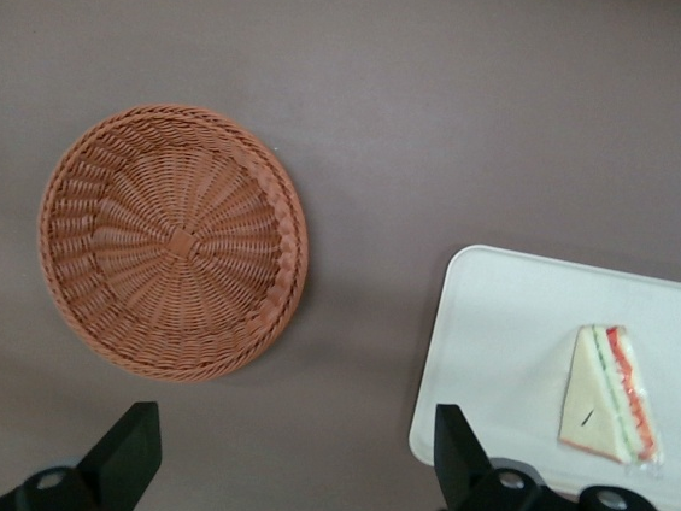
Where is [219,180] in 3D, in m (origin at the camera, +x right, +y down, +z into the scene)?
(-0.133, -0.083, 0.516)

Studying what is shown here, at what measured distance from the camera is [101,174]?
0.510 m

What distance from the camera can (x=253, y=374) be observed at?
55.7cm

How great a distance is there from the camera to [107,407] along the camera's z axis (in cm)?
57.3

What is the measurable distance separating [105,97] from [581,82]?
0.523 meters

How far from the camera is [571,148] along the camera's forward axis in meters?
0.506

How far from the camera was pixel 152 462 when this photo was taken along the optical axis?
0.470 feet

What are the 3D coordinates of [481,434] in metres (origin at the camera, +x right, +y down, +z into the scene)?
(0.166, 0.211, 0.549)

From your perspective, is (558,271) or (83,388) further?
(83,388)

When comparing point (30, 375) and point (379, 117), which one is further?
point (30, 375)

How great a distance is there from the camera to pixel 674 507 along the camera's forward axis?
1.799ft

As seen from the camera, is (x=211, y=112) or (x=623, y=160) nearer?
(x=211, y=112)

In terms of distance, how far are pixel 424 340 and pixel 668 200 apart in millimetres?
304

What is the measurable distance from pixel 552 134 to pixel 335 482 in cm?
47.6

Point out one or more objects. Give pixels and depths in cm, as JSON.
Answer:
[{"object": "tray", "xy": [502, 338], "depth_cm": 53.4}]

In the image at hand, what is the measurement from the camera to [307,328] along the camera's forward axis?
546mm

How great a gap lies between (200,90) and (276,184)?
5.91 inches

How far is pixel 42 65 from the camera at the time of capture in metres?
0.525
